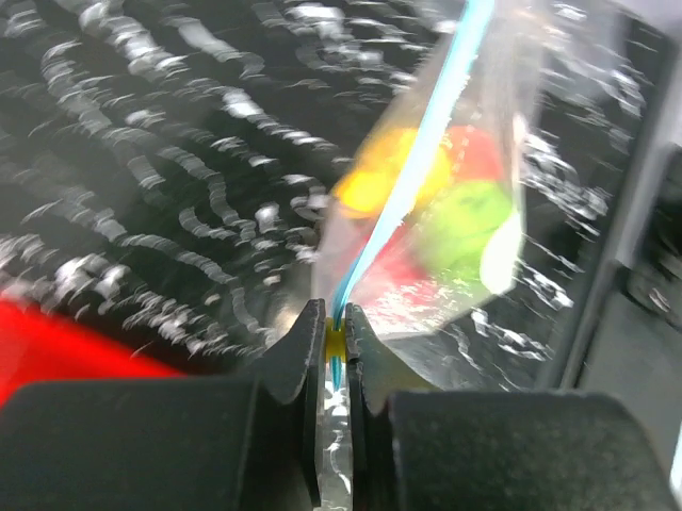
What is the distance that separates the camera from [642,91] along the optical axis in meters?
0.481

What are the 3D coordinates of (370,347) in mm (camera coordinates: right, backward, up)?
(7, -103, -22)

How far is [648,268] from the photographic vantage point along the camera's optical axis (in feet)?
1.388

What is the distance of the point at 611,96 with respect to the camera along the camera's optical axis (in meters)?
0.467

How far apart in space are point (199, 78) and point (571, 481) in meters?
0.394

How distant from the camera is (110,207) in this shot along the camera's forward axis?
31.8 centimetres

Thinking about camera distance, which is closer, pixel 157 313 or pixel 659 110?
pixel 157 313

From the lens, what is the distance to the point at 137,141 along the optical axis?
33.3 cm

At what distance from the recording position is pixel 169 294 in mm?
317

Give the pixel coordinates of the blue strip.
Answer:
[426,138]

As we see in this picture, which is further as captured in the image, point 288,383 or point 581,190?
point 581,190

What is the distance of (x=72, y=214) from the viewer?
0.311 metres

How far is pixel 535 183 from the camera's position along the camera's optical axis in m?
0.419

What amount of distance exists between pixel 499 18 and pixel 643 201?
0.834 feet

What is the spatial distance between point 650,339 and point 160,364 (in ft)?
1.499

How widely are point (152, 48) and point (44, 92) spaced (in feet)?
0.300

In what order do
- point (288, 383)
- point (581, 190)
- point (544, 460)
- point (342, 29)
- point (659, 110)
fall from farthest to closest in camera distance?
1. point (659, 110)
2. point (581, 190)
3. point (342, 29)
4. point (288, 383)
5. point (544, 460)

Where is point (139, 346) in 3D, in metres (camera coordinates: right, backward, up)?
(-0.150, -0.305, -0.064)
